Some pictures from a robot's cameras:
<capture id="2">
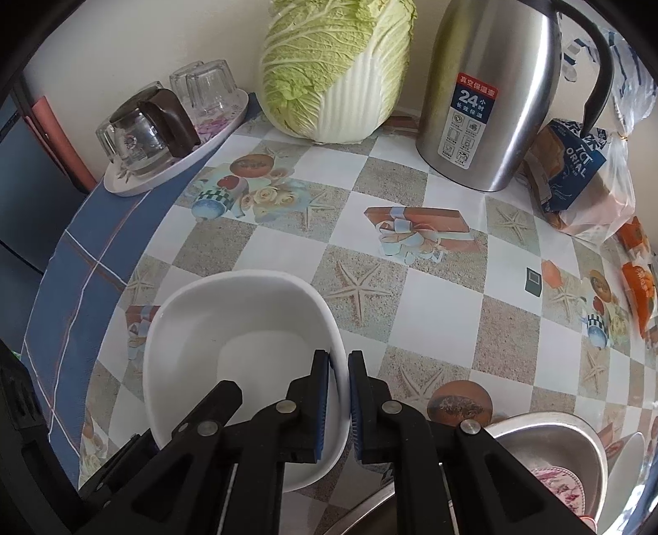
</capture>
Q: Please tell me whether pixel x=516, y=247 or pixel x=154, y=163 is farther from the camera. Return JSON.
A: {"estimate": "pixel x=154, y=163"}
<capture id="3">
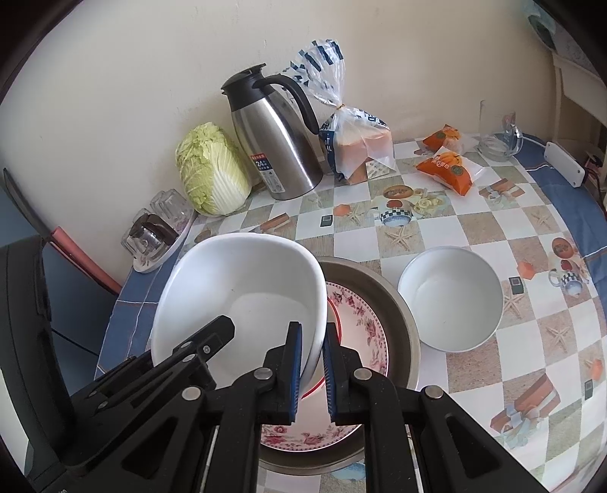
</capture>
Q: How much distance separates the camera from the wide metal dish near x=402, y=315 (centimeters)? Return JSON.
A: {"estimate_cm": 19}
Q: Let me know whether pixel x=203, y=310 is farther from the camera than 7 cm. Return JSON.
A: {"estimate": true}
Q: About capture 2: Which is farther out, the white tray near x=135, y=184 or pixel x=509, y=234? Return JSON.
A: {"estimate": "white tray near x=135, y=184"}
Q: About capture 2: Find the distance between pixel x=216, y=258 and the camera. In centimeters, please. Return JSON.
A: {"estimate_cm": 20}
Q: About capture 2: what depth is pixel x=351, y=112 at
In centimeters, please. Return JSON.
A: {"estimate_cm": 20}
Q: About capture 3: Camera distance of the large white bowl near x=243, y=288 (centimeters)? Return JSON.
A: {"estimate_cm": 17}
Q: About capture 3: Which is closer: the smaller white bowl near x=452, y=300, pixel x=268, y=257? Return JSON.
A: {"estimate": "pixel x=268, y=257"}
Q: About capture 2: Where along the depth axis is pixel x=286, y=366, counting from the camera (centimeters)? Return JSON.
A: {"estimate_cm": 16}
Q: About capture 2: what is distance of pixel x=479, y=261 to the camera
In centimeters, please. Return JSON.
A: {"estimate_cm": 19}
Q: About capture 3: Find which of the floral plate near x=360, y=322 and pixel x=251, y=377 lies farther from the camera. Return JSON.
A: {"estimate": "floral plate near x=360, y=322"}
